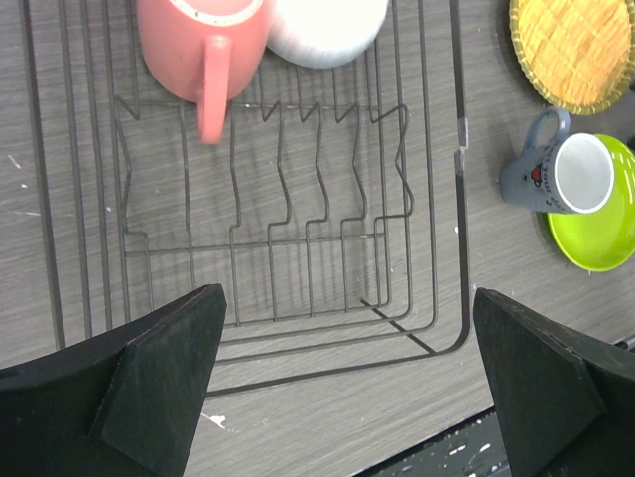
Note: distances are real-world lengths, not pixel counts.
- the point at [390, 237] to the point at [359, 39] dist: 6.8 inches
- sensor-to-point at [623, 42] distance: 17.8 inches
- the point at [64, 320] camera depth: 13.0 inches
